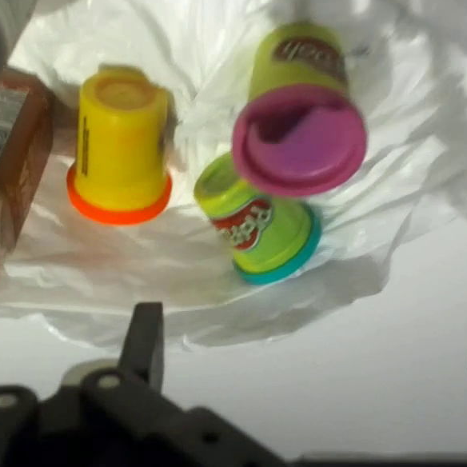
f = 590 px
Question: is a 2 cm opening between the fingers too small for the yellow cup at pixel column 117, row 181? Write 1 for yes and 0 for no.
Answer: 1

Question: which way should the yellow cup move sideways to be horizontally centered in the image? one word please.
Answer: Right.

